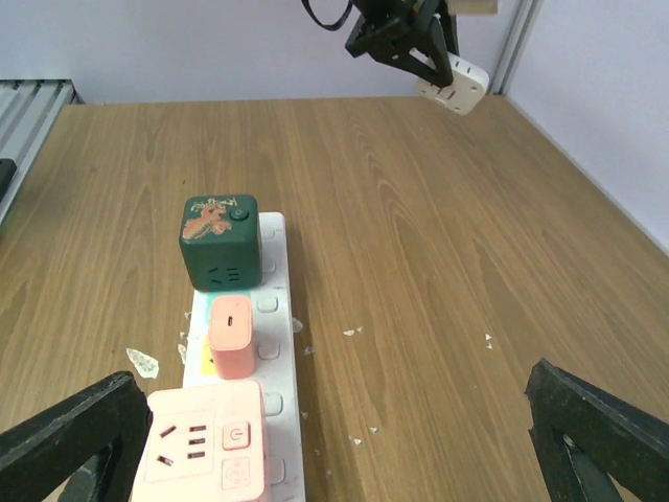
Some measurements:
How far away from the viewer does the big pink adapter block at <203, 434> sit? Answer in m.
around 0.200 metres

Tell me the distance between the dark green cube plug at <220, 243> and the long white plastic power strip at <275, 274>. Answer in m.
around 0.070 metres

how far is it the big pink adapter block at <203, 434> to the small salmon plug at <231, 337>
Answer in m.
around 0.070 metres

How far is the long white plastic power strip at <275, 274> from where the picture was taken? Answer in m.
around 0.353 metres

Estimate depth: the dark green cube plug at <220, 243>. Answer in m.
around 0.295 metres

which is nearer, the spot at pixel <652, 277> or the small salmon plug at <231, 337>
the small salmon plug at <231, 337>

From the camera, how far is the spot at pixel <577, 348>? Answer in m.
around 0.360 metres

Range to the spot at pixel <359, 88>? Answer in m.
around 0.702 metres

